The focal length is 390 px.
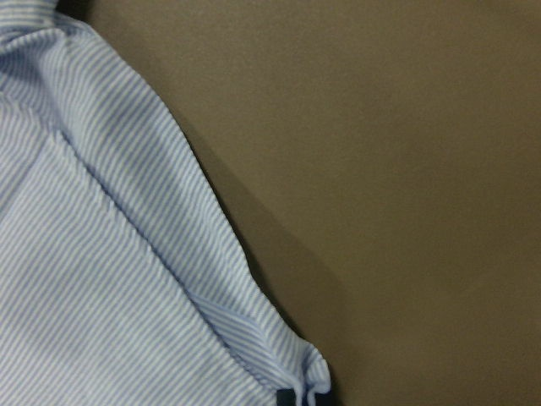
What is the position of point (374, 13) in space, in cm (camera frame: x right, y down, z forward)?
(3.6, -6.7, 13.9)

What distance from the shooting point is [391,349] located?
0.478 ft

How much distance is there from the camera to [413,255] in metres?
0.142

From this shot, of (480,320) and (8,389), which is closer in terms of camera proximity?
(480,320)

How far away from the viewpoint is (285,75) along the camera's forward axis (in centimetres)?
14.5

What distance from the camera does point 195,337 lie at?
149 millimetres

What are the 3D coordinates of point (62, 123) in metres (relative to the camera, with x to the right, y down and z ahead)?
(-0.081, -0.030, 0.152)

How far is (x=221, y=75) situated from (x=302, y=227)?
0.066 meters

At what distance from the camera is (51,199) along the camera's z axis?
15.4 cm

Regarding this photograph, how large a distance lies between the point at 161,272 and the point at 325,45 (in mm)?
105

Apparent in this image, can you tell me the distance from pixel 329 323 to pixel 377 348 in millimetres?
20

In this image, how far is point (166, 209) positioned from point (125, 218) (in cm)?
1.6

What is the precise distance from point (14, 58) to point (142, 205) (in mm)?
76

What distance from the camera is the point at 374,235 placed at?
5.66 inches

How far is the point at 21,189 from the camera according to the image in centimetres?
15.7

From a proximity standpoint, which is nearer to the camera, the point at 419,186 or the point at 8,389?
the point at 419,186

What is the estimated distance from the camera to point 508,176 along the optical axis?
135 mm

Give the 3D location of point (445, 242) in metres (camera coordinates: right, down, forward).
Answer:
(0.062, 0.015, 0.140)

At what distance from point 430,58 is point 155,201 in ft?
0.371

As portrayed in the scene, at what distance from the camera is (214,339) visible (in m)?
0.149
